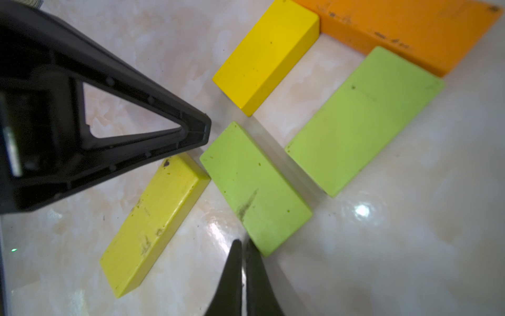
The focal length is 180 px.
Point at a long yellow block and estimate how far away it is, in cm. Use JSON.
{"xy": [179, 181], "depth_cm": 10.6}
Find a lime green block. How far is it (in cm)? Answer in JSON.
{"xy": [388, 89], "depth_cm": 7.5}
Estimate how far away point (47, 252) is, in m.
0.164
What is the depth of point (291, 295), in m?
0.088
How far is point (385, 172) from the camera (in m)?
0.082
